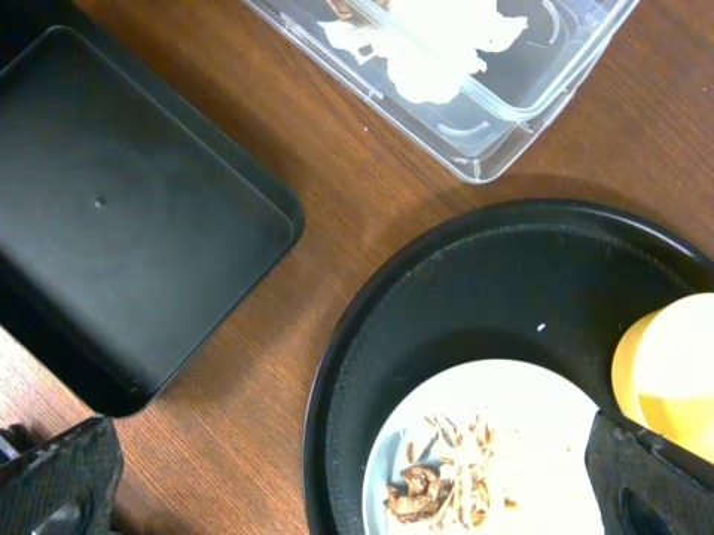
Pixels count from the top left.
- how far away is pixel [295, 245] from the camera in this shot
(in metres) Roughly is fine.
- 0.36 m
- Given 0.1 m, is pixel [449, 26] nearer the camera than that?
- no
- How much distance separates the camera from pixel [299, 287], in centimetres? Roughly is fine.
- 36 cm
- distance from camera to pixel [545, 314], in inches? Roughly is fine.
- 14 in
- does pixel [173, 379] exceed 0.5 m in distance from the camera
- no
